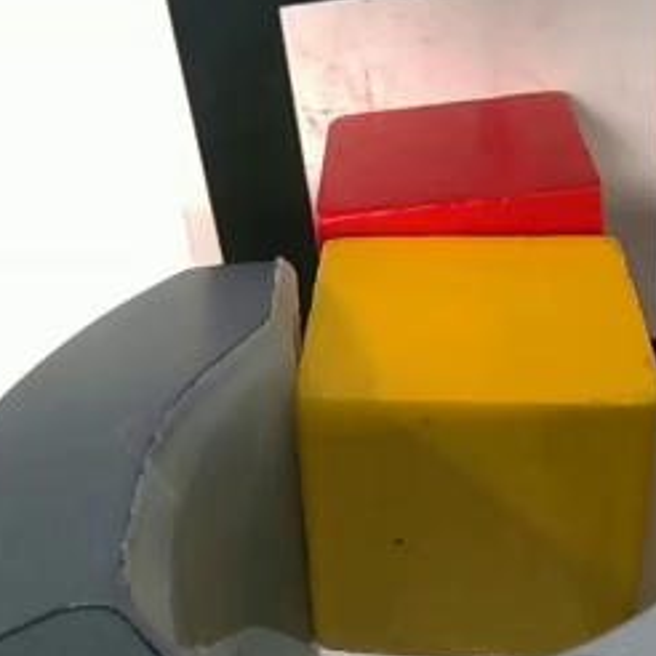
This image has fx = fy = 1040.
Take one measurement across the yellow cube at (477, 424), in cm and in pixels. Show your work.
Physical size ≈ 5.2 cm
Edge pixels: (477, 238), (477, 654)
Size in the image = 654 - 238 = 416 px
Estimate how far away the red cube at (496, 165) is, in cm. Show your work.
Physical size ≈ 3.9 cm
Edge pixels: (321, 174), (593, 161)
Size in the image = sqrt((593 - 321)^2 + (174 - 161)^2) = 272 px
Depth = focal length * physical size / size in the image = 1040 * 3.9 / 272 = 14.9 cm
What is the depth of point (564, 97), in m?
0.170
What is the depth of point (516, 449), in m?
0.110
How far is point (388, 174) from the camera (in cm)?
15.1
